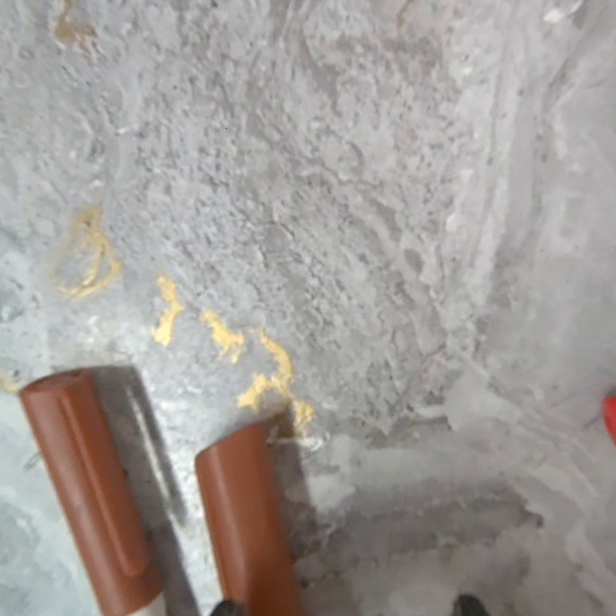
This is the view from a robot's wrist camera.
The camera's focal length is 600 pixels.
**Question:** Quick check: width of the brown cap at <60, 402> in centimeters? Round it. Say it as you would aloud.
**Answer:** One centimetre

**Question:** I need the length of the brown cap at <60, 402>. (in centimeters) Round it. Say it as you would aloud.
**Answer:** Four centimetres

